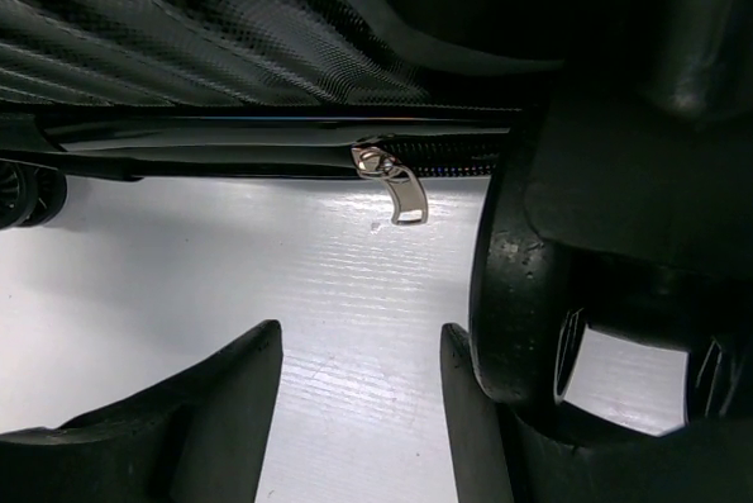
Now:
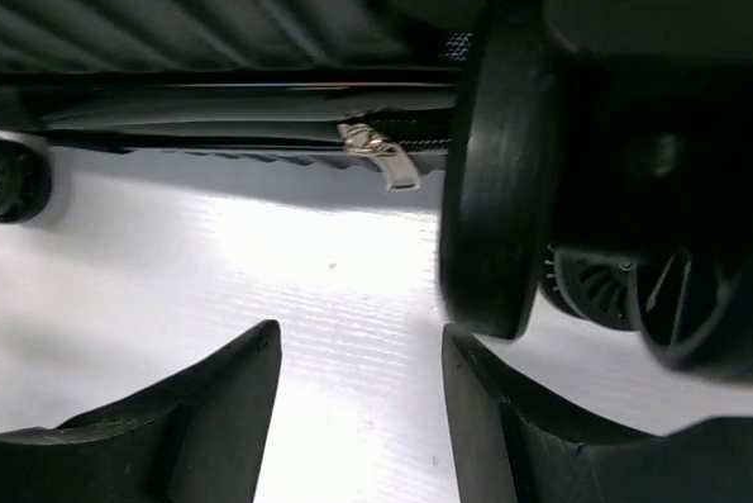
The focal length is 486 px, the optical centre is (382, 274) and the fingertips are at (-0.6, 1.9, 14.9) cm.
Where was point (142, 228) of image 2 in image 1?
[163, 218]
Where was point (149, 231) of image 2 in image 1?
[171, 220]
